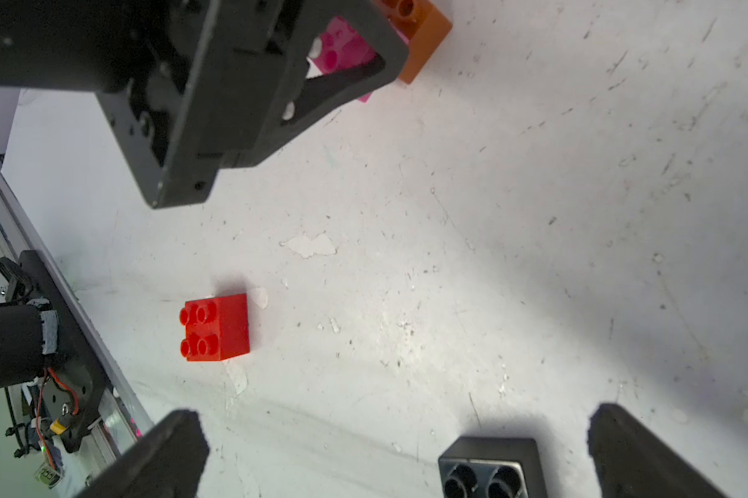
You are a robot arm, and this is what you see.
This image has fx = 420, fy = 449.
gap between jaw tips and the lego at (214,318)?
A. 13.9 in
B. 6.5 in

B.

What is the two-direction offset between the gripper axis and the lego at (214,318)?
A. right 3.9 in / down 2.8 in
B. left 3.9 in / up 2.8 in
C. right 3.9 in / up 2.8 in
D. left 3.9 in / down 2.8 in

D.

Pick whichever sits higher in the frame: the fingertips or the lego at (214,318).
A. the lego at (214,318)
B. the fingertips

A.

